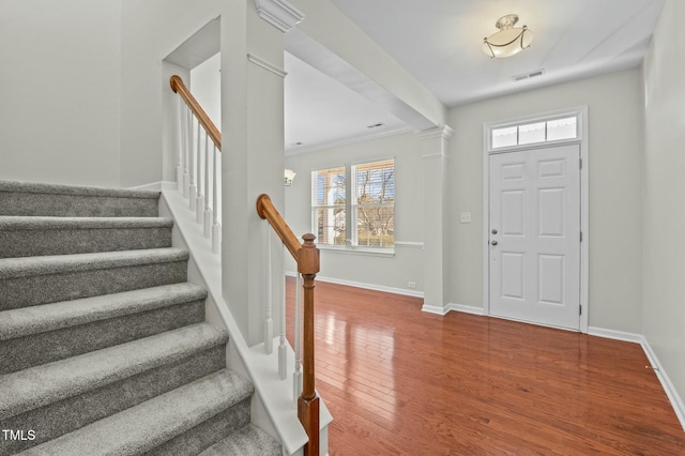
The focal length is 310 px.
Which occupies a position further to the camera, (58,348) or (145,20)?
(145,20)

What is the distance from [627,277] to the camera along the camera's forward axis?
3.05m

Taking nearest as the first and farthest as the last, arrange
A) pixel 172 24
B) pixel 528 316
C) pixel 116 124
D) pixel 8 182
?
pixel 8 182 → pixel 172 24 → pixel 116 124 → pixel 528 316

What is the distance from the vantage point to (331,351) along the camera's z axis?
2.81 metres

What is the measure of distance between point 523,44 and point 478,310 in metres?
2.86

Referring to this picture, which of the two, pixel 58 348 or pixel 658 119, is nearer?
pixel 58 348

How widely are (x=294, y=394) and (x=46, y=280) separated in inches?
45.8

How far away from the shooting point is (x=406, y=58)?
285cm

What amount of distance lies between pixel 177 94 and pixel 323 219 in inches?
153

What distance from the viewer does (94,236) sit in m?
1.61

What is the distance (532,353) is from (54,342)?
3.27 meters

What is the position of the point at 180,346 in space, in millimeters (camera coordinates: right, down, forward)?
(-717, 523, 1379)

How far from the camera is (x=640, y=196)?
297 centimetres

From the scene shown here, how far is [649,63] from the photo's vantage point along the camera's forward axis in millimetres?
2604

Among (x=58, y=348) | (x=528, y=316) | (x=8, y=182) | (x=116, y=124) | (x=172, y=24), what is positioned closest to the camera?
(x=58, y=348)

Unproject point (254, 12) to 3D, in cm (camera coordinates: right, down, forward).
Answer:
(-44, -108, 156)

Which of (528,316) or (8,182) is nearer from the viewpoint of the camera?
(8,182)

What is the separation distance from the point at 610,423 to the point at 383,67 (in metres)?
2.96

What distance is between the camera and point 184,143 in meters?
2.28

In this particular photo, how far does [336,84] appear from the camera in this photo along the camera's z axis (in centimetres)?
335

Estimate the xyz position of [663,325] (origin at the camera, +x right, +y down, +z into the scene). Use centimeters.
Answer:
(233, 71, 227)

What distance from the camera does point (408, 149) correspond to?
4.80 meters

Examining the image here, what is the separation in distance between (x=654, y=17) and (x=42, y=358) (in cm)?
408
